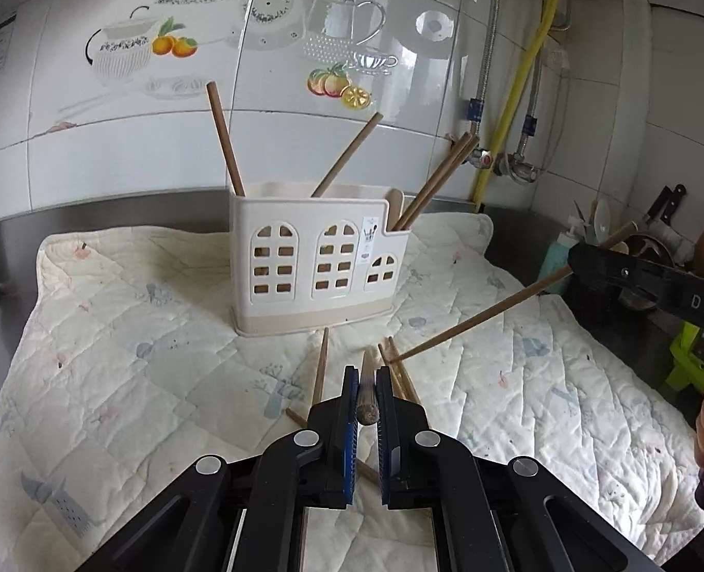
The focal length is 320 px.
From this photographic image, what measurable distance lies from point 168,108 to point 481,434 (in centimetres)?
51.0

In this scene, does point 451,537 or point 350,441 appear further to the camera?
point 350,441

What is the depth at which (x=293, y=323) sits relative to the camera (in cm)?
32.6

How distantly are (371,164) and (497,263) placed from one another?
1.173 feet

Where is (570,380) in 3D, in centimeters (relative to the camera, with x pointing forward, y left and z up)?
(30.1, -25.9, -11.1)

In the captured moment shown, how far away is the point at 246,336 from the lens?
30.9 cm

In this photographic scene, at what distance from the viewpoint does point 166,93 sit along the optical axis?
30.5 cm

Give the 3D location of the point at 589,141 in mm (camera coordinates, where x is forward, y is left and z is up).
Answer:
(484, -497, 315)

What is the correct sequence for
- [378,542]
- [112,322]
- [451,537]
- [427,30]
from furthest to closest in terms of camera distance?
[427,30] > [112,322] > [378,542] > [451,537]

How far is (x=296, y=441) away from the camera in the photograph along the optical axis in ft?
0.253

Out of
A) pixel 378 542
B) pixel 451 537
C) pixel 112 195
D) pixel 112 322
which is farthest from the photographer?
pixel 112 195

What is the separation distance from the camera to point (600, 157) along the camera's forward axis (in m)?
0.468

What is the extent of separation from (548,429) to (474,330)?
0.163 meters

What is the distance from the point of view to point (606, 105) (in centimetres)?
41.9

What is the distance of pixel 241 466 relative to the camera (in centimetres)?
7.2

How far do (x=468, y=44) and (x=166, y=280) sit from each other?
0.609m

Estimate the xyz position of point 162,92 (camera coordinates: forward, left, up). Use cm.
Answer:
(30.2, 25.0, 25.2)

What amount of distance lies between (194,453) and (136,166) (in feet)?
1.201

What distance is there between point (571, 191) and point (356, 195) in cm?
52.4

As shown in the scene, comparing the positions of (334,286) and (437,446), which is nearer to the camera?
(437,446)

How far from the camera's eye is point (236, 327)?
320 mm

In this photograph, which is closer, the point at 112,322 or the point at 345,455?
the point at 345,455

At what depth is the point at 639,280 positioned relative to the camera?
112 millimetres
